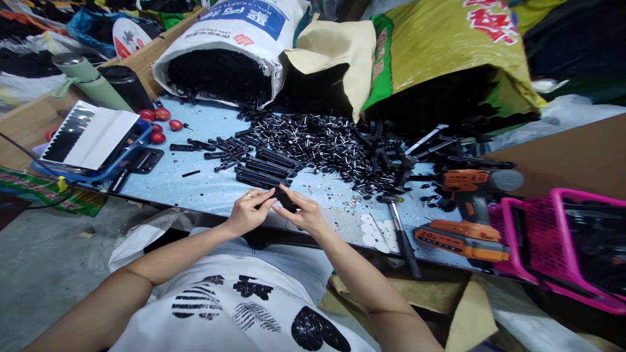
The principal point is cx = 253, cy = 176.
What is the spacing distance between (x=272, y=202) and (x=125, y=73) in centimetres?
58.6

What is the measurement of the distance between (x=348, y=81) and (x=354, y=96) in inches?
2.74

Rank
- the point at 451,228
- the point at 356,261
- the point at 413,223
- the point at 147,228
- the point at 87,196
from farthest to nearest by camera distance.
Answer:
the point at 87,196, the point at 147,228, the point at 413,223, the point at 451,228, the point at 356,261

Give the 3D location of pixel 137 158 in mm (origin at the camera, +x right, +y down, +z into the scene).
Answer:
(-336, -71, 450)

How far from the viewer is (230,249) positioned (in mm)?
401

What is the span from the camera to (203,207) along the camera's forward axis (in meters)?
0.41

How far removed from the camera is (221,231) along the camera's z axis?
288mm

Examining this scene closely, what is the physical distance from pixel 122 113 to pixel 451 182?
2.766 ft

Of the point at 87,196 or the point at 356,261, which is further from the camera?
the point at 87,196

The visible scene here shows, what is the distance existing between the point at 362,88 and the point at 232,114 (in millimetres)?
455

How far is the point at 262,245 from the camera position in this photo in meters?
0.56

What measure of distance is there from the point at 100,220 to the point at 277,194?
1.27 meters

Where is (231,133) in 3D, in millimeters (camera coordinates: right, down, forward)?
(-77, -202, 545)

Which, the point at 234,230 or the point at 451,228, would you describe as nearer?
the point at 234,230

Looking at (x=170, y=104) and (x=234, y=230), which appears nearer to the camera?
(x=234, y=230)

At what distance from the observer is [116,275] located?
10.23 inches

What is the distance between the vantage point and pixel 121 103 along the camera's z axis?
45.5 cm

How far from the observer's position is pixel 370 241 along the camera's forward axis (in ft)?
1.31

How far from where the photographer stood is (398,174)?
1.639 ft

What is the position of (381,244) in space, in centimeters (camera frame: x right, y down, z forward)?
(33.3, 23.4, 40.0)

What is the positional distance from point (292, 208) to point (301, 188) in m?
0.17

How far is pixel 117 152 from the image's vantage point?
1.305ft

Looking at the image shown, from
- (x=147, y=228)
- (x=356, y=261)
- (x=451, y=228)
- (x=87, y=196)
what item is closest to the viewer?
(x=356, y=261)
